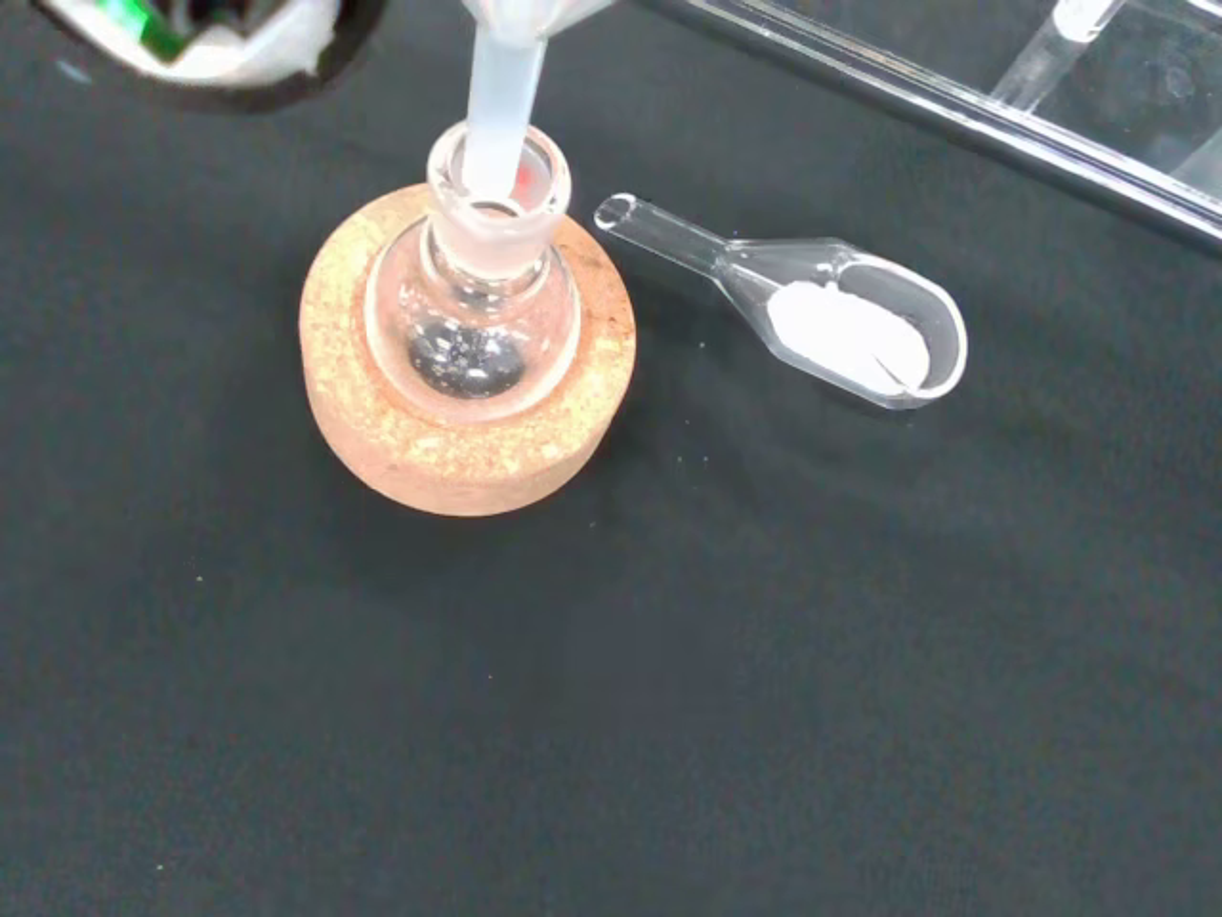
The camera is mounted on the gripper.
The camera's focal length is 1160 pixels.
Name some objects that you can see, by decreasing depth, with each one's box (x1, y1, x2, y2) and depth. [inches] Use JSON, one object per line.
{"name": "glass scoop", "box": [594, 193, 966, 409], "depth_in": 12.5}
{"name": "white powder", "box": [768, 281, 930, 395], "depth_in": 12.5}
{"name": "round glass flask", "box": [365, 124, 580, 424], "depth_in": 9.9}

